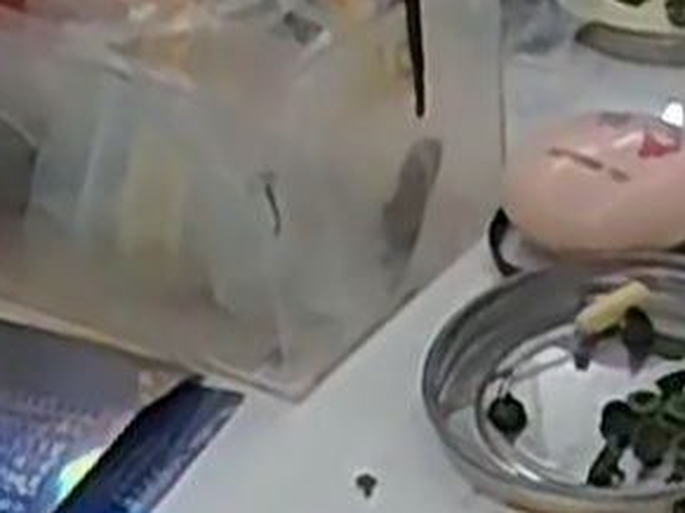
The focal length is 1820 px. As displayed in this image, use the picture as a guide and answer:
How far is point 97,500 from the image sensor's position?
1.183 ft

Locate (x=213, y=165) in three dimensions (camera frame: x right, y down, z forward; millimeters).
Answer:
(-25, -18, 360)

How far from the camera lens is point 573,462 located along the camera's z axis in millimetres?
355

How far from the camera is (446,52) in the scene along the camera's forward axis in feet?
1.371

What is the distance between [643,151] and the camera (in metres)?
0.403

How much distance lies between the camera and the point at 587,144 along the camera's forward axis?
15.92 inches

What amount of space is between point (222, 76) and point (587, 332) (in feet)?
0.330

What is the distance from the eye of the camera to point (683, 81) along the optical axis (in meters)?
0.479

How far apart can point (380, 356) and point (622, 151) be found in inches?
2.79

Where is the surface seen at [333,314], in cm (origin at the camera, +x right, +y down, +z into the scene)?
(-0.2, 1.2, 39.3)

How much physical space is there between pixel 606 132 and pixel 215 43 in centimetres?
9.0

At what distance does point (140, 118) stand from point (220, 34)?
5.0 centimetres

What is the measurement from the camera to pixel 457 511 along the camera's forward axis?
0.347 meters

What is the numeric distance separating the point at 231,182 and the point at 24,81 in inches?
2.25

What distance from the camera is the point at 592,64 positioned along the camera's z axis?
488 millimetres

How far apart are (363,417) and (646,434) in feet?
0.193

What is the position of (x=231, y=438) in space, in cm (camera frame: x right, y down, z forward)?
(-2.2, 3.7, 37.8)

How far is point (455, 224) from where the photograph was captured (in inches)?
16.77
